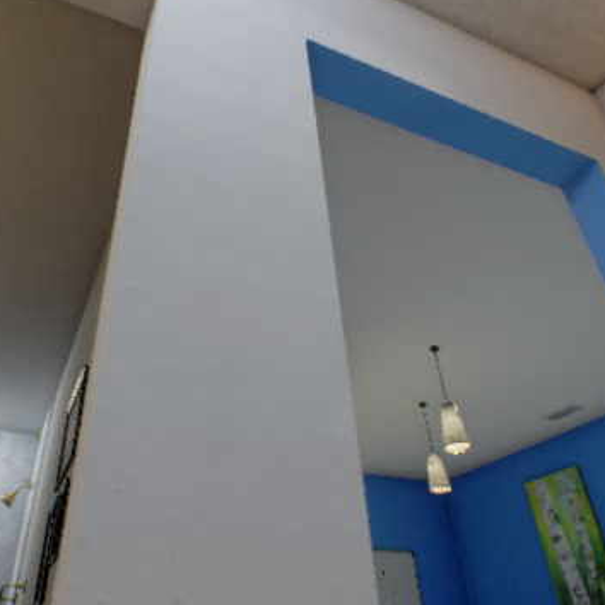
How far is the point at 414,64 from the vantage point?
1.36 meters

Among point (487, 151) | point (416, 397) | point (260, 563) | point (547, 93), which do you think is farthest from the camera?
point (416, 397)

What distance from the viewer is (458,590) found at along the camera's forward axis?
5.17m

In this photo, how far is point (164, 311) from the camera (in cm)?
65

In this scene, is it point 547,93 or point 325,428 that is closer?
point 325,428

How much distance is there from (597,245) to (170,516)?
4.50 feet

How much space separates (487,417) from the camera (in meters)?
4.29

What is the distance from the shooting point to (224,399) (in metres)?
0.63

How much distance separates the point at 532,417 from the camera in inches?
171

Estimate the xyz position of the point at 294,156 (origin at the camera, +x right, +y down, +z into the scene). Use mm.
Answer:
(-16, -252, 937)

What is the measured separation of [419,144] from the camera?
1.97 meters

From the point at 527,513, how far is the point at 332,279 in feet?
15.5

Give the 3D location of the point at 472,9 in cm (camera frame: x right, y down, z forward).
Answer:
(48, -83, 157)

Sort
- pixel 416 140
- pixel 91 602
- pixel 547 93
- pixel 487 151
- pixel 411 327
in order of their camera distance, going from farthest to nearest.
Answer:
1. pixel 411 327
2. pixel 416 140
3. pixel 547 93
4. pixel 487 151
5. pixel 91 602

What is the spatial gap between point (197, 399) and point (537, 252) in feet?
7.56

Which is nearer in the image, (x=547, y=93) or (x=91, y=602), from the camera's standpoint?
(x=91, y=602)

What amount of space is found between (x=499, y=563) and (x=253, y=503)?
5104 mm

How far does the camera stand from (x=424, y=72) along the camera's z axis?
1.36 meters

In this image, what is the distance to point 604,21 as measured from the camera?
165 centimetres

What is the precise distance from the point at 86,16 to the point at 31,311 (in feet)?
5.44

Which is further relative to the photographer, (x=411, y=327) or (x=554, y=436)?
(x=554, y=436)

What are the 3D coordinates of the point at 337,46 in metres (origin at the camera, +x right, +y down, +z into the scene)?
(0.07, -0.57, 1.22)

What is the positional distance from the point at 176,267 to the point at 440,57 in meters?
1.10
